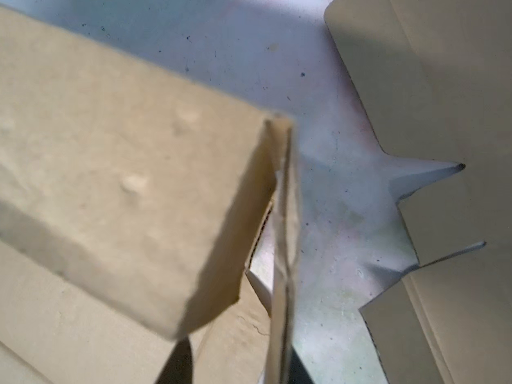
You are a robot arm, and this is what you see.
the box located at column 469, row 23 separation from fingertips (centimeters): 25.2
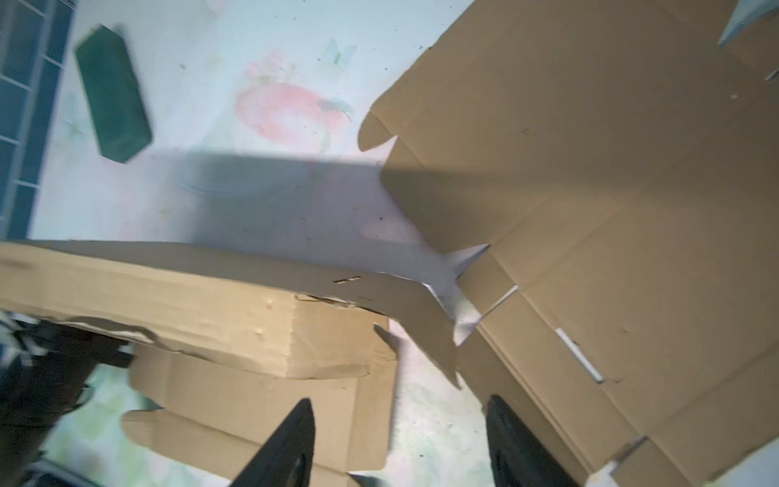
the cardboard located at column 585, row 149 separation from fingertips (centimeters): 30.4
